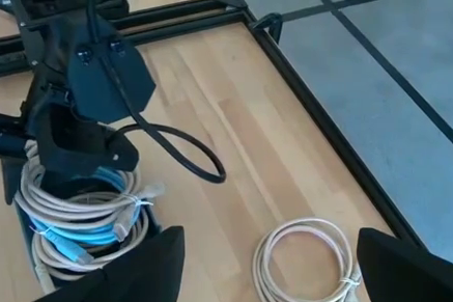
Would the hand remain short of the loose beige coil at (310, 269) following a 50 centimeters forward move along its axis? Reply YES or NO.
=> NO.
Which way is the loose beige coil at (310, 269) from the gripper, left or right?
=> right
